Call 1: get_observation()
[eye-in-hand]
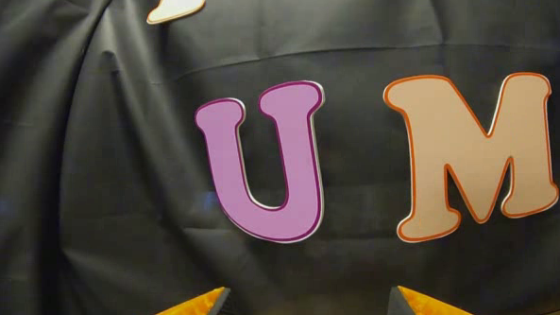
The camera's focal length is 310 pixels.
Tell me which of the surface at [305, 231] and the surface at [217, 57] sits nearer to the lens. surface at [305, 231]
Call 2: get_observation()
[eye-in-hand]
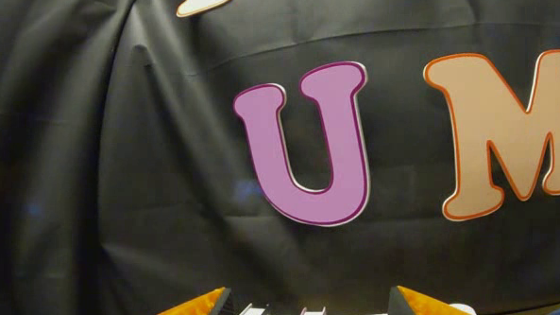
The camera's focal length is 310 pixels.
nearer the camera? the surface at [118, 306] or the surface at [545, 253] surface at [545, 253]
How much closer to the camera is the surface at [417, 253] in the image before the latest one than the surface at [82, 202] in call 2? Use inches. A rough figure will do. 3
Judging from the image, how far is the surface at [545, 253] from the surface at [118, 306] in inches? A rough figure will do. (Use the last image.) 36
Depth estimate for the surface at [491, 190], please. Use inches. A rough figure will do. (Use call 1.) 17
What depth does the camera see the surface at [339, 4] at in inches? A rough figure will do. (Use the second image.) 21
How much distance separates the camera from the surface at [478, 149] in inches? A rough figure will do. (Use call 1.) 17
